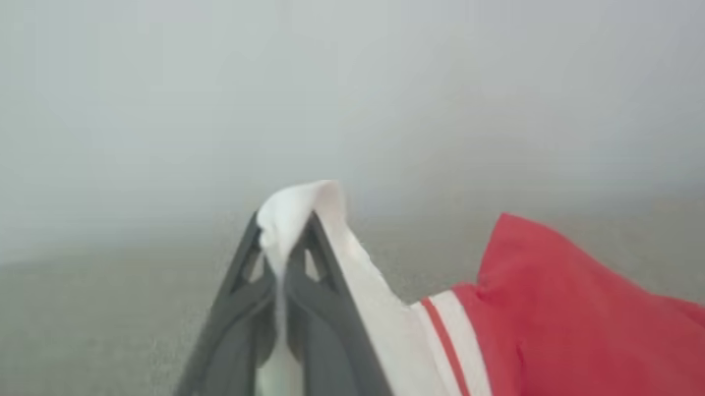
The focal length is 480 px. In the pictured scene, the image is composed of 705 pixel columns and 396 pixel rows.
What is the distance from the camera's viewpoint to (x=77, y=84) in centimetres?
40.0

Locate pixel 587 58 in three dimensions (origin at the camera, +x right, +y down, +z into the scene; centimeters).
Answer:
(21.3, -12.8, 47.2)

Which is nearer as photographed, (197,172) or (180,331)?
(180,331)

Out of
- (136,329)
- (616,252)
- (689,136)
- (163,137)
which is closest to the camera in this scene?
(136,329)

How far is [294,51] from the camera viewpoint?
420mm

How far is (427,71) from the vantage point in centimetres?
45.2

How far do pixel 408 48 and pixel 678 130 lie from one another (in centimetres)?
30.5

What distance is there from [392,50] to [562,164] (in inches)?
9.05

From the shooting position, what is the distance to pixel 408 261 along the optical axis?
298 mm

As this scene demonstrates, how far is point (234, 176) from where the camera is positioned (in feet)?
1.574

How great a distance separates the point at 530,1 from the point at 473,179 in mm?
179

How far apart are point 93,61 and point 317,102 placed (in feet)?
0.670

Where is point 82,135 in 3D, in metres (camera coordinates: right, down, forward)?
(-0.260, -0.062, 0.427)

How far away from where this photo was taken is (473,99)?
0.476 metres

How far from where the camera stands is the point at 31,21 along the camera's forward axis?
1.191ft

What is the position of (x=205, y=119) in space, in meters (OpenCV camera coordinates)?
(-0.140, -0.075, 0.440)

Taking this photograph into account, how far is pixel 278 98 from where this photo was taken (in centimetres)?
44.2

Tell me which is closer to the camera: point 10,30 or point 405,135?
point 10,30

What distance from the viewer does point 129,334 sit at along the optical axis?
23.0 cm

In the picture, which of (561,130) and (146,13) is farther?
(561,130)

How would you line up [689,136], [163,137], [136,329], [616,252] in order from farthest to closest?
[689,136]
[163,137]
[616,252]
[136,329]

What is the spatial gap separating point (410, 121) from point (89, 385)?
0.364 metres

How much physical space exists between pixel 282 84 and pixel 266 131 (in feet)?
0.163
